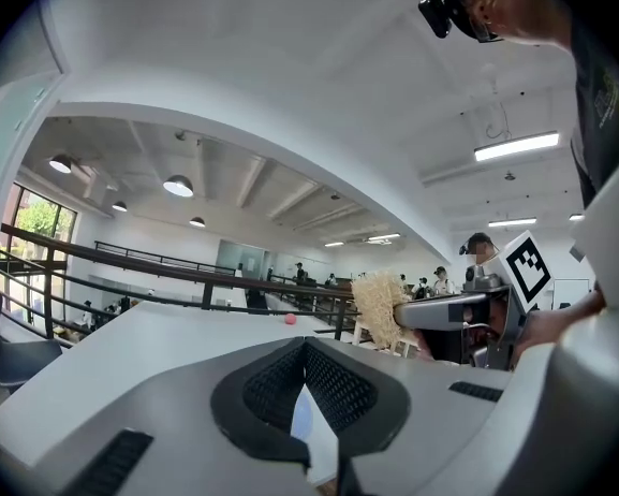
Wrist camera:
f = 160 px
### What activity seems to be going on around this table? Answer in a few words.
Handling a bundle of straw-like material

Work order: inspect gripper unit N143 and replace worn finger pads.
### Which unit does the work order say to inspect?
Gripper unit N143

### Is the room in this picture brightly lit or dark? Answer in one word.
Bright

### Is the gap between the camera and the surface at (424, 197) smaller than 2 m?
no

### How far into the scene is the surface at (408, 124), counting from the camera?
~2.06 m

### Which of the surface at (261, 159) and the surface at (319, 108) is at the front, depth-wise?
the surface at (319, 108)

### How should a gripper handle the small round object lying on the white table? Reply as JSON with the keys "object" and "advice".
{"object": "small reddish ball-like item", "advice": "Close the jaws gently around its middle so it does not roll away."}

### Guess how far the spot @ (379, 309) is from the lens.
~0.17 m

